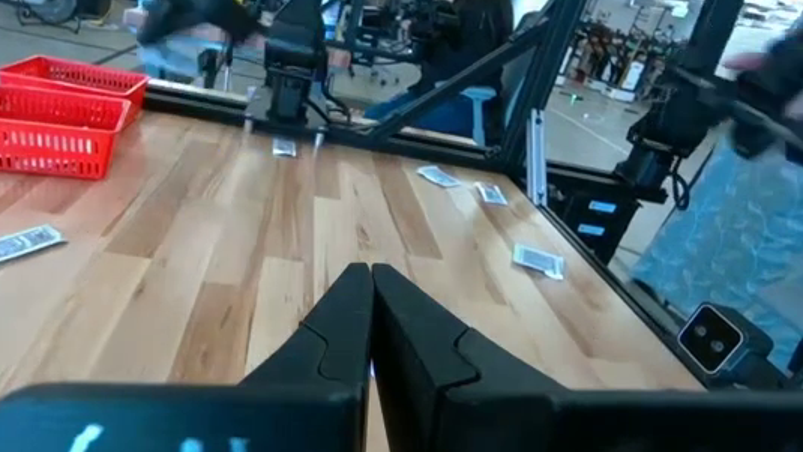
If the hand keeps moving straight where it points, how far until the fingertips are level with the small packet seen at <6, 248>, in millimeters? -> 238 mm
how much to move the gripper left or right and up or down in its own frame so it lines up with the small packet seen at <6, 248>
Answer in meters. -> Left by 0.260 m and down by 0.100 m
